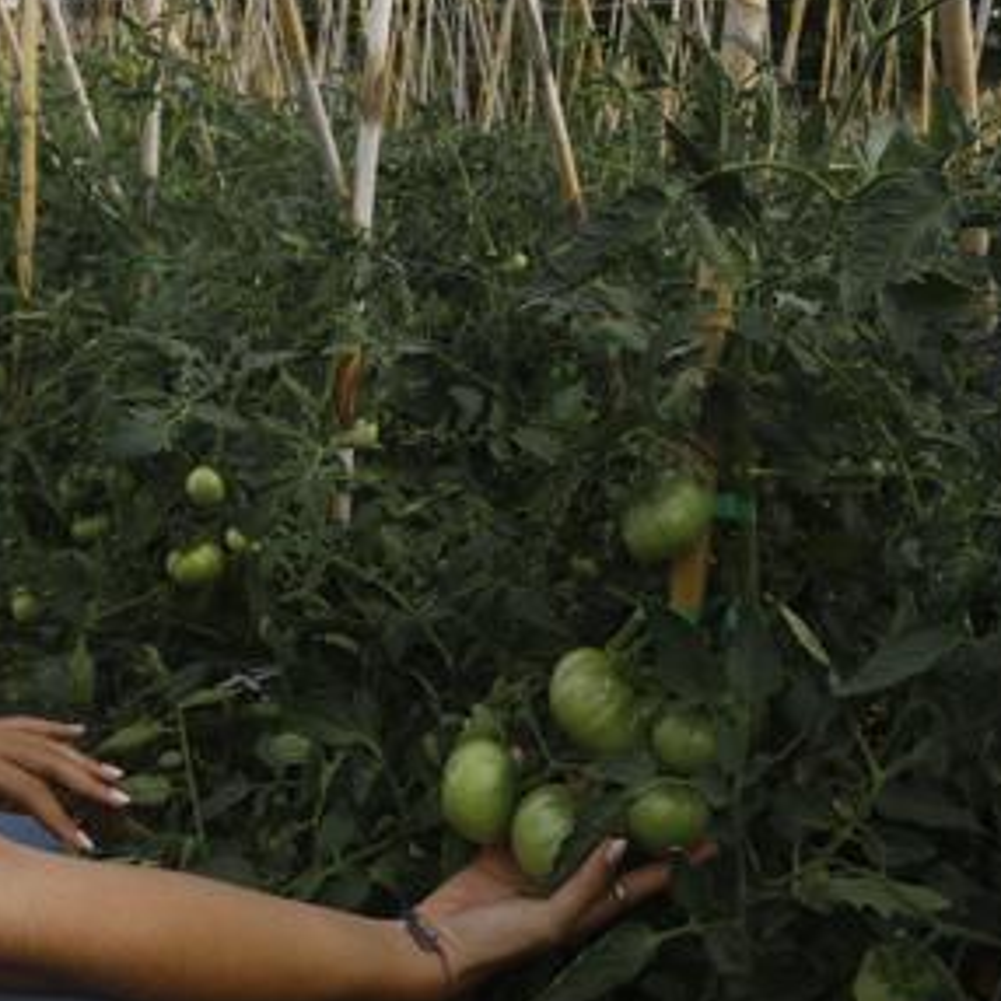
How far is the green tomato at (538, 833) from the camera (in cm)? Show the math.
Edges: (561, 784), (521, 873)
True size ≈ 6.2 cm
Apparent size = √((561 − 521)² + (873 − 784)²) = 98 px
Focal length ≈ 1470 px
Distance from the camera = focal length × true size / apparent size = 1470 × 6.2 / 98 = 93.0 cm
